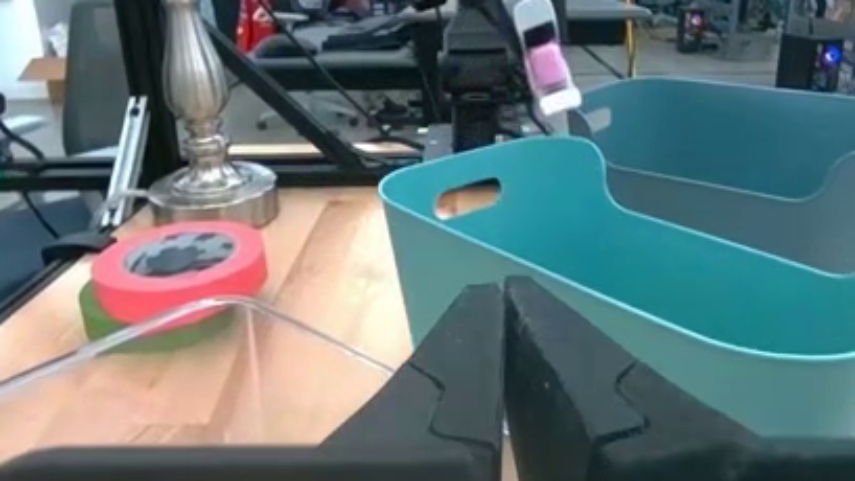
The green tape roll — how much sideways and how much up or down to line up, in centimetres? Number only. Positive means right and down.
(-18.8, 20.2)

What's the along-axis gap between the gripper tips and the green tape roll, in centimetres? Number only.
29.8

